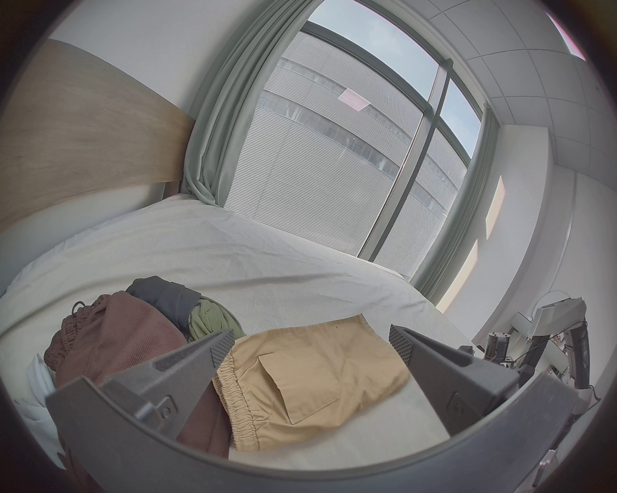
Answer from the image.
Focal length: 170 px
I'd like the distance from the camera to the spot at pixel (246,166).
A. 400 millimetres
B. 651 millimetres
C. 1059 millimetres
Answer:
C. 1059 millimetres
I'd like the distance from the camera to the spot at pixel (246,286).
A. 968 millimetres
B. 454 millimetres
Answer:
B. 454 millimetres
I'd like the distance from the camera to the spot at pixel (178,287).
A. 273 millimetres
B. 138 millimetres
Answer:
A. 273 millimetres
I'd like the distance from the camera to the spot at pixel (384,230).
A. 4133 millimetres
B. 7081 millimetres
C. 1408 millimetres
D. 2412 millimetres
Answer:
C. 1408 millimetres
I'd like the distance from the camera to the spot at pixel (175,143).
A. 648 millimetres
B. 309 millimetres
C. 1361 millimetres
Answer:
A. 648 millimetres
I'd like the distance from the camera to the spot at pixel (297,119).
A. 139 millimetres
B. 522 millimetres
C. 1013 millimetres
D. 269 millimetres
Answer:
C. 1013 millimetres
